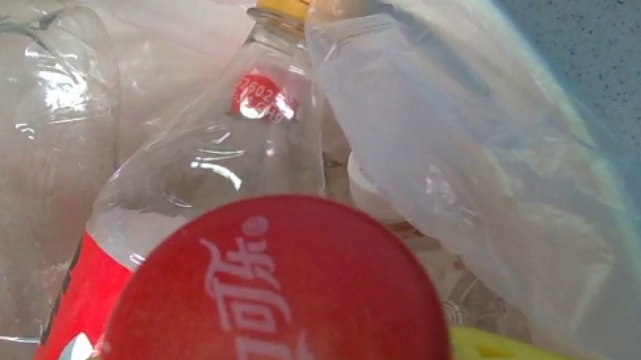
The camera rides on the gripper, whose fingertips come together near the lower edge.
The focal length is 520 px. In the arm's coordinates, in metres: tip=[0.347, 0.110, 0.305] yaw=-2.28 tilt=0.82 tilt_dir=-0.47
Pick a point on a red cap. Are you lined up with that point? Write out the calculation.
Red cap: pixel (277, 339)
Going straight down, the gripper lands at: (323, 352)
Gap right in the picture ≈ 0.004 m
Gap up in the picture ≈ 0.002 m
Picture right, in the arm's axes = (cos(yaw), sin(yaw)) = (cos(-2.28), sin(-2.28)) = (-0.651, -0.759)
Picture up, in the arm's axes = (-sin(yaw), cos(yaw)) = (0.759, -0.651)
Move = gap right · picture right + gap up · picture up = 0.004 · (-0.651, -0.759) + 0.002 · (0.759, -0.651) = (-0.001, -0.004) m
Goal = tip + move = (0.347, 0.110) + (-0.001, -0.004) = (0.346, 0.106) m
Distance to move = √((-0.001)² + (-0.004)²) = 0.004 m
Lined up (within 0.02 m)? 0.004 < 0.02, so yes
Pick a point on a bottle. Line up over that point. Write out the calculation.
Bottle: pixel (244, 141)
Going straight down, the gripper lands at: (323, 352)
Gap right in the picture ≈ -0.029 m
Gap up in the picture ≈ 0.054 m
Picture right, in the arm's axes = (cos(yaw), sin(yaw)) = (cos(-2.28), sin(-2.28)) = (-0.651, -0.759)
Picture up, in the arm's axes = (-sin(yaw), cos(yaw)) = (0.759, -0.651)
Move = gap right · picture right + gap up · picture up = -0.029 · (-0.651, -0.759) + 0.054 · (0.759, -0.651) = (0.060, -0.013) m
Goal = tip + move = (0.347, 0.110) + (0.060, -0.013) = (0.407, 0.097) m
Distance to move = √(0.060² + (-0.013)²) = 0.061 m
Lined up to begin with (within 0.02 m)? 0.061 ≥ 0.02, so no
